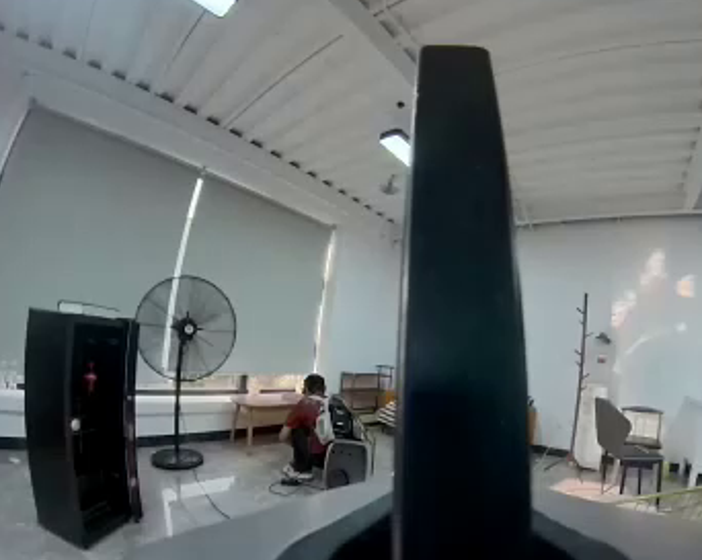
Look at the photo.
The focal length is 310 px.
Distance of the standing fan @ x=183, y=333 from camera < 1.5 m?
nope
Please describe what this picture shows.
The picture shows a bright room with a corrugated ceiling and window blinds, containing a black cabinet, a pedestal fan, a crouching person, chairs and a coat stand, with a tall dark object obstructing the foreground.
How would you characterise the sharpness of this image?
The image is somewhat soft, with limited fine detail in the background.
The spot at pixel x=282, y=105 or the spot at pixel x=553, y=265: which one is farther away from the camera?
Between the spot at pixel x=282, y=105 and the spot at pixel x=553, y=265, the object deeper in the scene is the spot at pixel x=553, y=265.
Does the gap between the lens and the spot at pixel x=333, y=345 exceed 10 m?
nope
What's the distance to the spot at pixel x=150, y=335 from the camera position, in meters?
In camera coordinates, the spot at pixel x=150, y=335 has a depth of 2.57 m.
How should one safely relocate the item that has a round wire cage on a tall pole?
Unplug it, then grip the pole.
